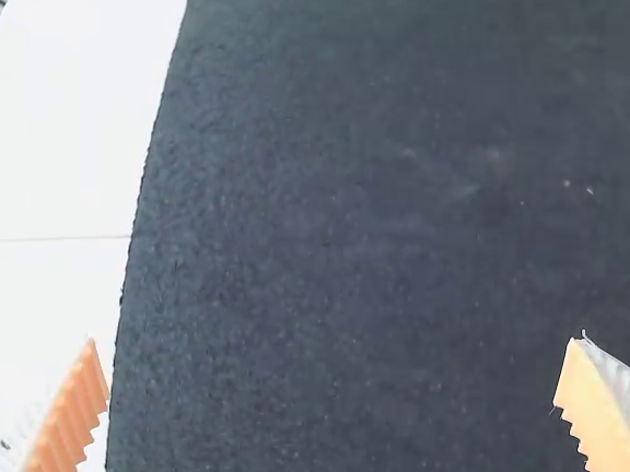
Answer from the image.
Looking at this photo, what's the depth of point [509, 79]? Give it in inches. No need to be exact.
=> 16 in.
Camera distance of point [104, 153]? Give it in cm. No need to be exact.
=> 44 cm.
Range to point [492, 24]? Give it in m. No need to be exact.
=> 0.43 m.
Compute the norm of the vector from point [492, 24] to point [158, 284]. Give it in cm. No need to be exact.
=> 31 cm.
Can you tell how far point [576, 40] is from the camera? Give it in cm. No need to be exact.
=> 41 cm.
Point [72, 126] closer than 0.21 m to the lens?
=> No.
